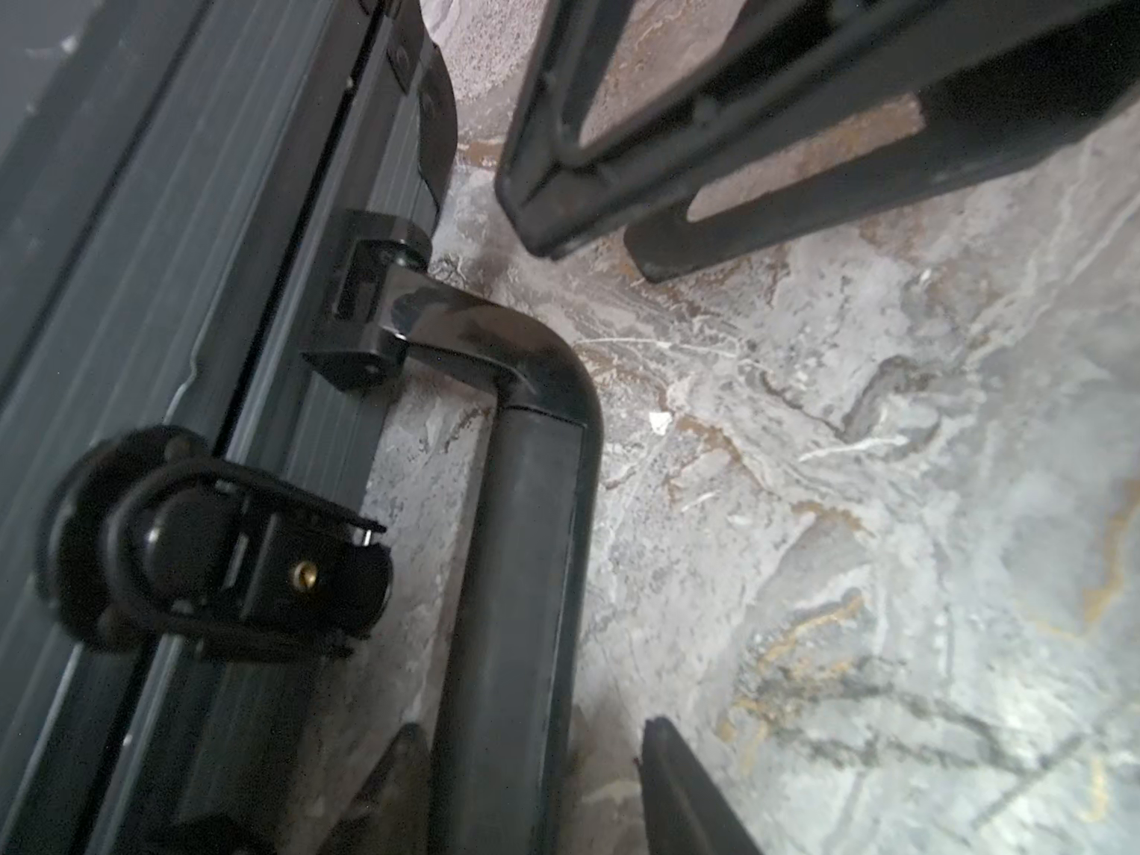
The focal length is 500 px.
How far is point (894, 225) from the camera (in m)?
0.132
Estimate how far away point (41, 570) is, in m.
0.068
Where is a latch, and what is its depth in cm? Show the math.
Position in the image: (187, 546)
Endpoints: (207, 657), (223, 460)
Size in the image = sqrt((223 - 207)^2 + (657 - 460)^2) = 198 px
Physical size: about 3.2 cm
Depth = focal length * physical size / size in the image = 500 * 3.2 / 198 = 8.1 cm
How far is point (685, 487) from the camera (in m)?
0.123
